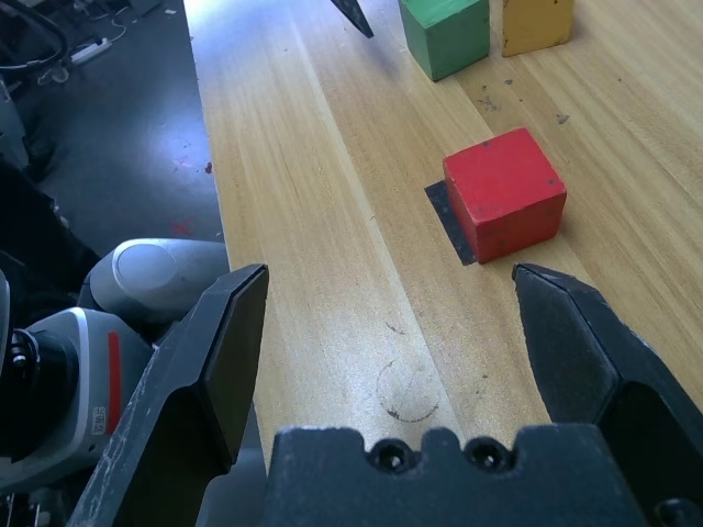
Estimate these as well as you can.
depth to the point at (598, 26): 26.6 centimetres
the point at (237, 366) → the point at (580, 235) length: 18.5 centimetres
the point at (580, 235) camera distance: 21.1 centimetres
